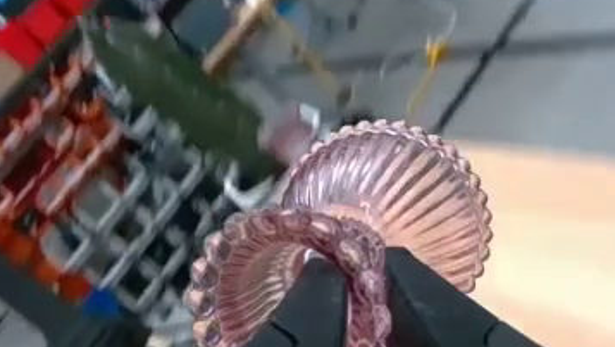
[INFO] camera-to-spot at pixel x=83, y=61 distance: 2.2 m
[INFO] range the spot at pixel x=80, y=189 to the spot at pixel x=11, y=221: 0.3 m
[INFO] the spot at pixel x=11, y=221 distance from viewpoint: 2.3 m
